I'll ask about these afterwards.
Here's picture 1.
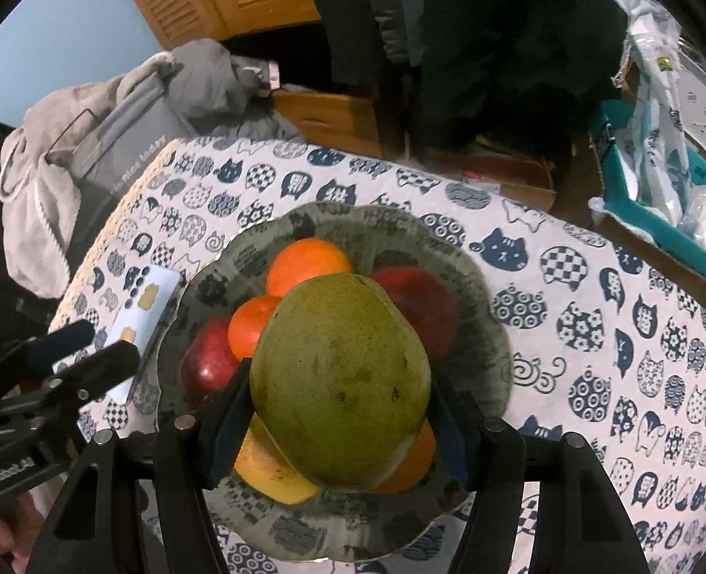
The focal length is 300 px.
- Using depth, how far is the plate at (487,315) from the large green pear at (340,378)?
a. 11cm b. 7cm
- a
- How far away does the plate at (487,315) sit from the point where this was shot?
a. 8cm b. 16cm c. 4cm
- b
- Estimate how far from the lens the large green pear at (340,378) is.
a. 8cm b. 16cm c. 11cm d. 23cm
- a
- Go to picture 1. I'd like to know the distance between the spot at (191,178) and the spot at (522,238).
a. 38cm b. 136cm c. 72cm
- a
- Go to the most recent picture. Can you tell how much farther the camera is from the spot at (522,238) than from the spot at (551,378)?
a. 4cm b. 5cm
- b
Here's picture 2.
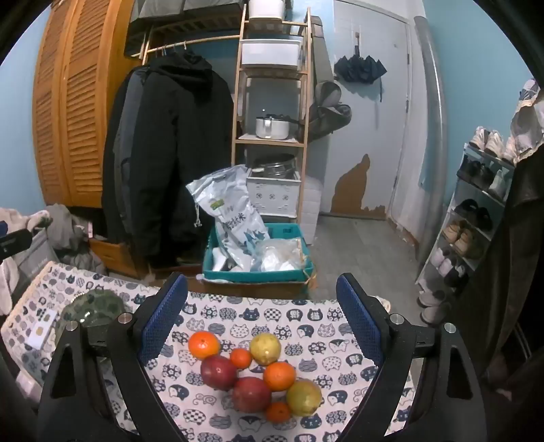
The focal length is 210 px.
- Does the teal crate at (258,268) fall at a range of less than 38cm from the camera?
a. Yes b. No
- b
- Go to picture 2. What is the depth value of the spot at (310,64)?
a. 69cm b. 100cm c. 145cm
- a
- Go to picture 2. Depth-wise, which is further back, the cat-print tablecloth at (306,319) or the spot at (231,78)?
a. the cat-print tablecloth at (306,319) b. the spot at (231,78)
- b
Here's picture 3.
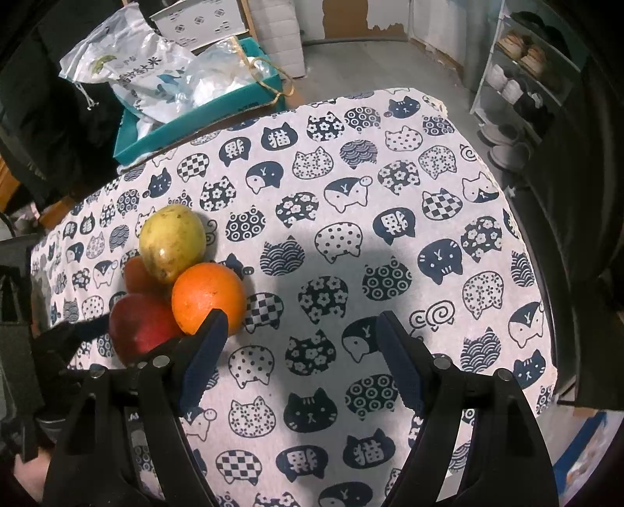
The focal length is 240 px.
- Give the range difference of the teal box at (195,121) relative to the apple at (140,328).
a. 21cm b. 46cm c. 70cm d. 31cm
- a
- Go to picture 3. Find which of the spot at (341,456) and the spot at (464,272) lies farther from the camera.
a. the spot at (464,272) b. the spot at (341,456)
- a
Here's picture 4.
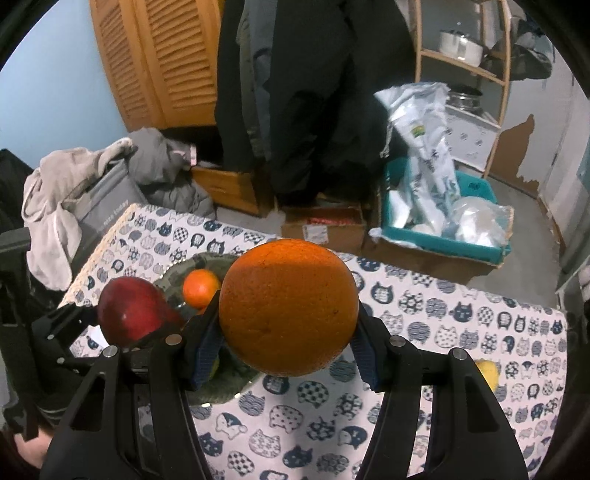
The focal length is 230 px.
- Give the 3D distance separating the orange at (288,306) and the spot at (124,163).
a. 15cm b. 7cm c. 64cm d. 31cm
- c
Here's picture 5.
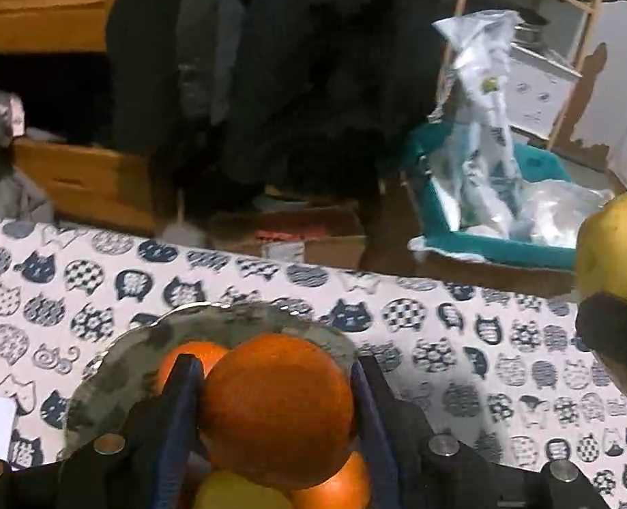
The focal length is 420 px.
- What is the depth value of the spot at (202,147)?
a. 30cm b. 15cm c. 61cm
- c
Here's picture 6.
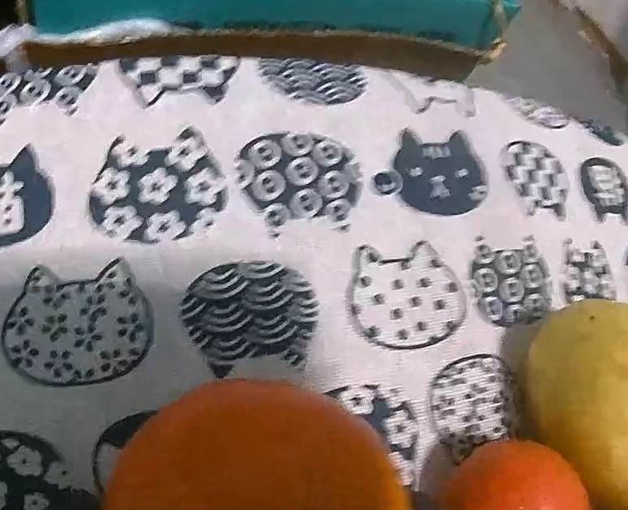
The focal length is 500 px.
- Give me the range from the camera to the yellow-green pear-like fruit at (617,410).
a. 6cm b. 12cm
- b
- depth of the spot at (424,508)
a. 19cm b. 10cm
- b
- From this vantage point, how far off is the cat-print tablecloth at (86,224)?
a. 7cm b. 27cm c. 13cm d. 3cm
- c
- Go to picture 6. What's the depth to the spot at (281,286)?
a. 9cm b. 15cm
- b
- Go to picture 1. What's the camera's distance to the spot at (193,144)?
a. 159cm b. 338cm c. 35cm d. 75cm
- c
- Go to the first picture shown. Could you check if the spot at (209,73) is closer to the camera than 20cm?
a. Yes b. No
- b
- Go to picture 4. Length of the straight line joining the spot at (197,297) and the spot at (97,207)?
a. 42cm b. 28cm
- a
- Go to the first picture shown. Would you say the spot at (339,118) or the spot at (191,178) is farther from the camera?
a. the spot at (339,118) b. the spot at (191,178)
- a
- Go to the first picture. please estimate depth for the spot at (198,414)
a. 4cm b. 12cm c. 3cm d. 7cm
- d
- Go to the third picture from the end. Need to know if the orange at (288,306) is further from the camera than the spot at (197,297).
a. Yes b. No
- b
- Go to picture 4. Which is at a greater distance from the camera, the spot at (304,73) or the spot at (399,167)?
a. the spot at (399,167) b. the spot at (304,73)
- a
